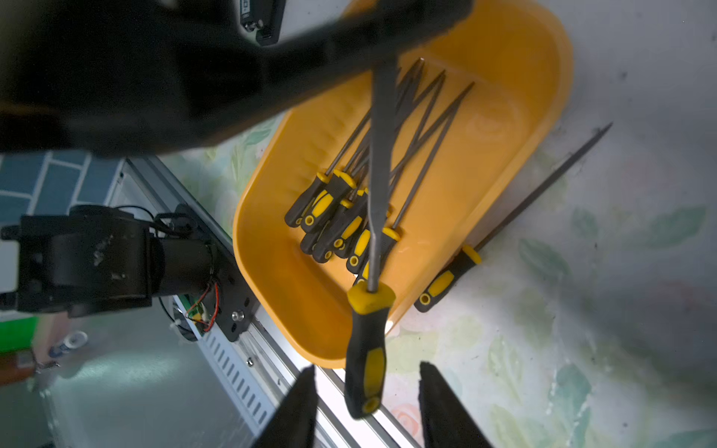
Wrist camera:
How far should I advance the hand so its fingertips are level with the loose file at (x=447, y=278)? 93 millimeters more.
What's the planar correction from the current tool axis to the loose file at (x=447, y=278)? Move the gripper 65 millimeters to the right and 28 millimeters down.
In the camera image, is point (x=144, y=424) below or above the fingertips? Point (x=144, y=424) appears below the fingertips in the camera image.
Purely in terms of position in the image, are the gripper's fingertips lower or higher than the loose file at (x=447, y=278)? In the image, the gripper's fingertips appear lower than the loose file at (x=447, y=278).
